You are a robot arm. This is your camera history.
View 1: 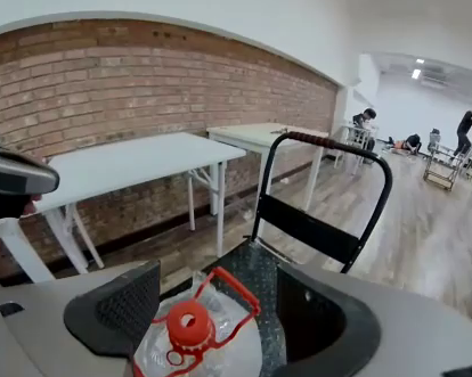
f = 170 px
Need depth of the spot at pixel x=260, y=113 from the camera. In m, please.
1.55 m

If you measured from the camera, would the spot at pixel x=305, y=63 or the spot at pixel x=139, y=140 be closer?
the spot at pixel x=139, y=140

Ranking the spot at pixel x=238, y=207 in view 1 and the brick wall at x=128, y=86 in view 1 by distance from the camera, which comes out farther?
the spot at pixel x=238, y=207 in view 1

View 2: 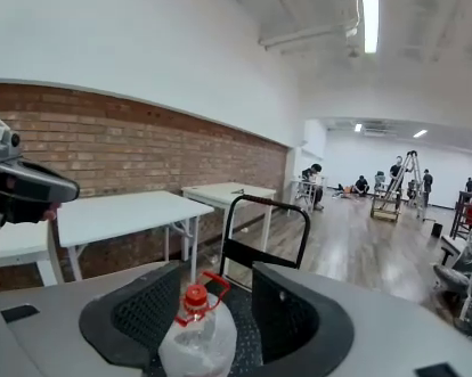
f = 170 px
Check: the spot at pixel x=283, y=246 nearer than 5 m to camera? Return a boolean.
true

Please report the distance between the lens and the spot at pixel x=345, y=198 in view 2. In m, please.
5.89 m

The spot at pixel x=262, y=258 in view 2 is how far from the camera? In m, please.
1.00 m

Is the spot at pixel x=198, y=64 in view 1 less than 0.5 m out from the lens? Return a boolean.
false

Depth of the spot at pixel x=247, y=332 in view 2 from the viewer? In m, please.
0.79 m

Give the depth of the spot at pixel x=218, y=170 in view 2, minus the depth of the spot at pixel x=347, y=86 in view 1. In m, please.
-0.65 m

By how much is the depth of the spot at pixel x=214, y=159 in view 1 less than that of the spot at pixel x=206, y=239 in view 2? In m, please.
1.33 m

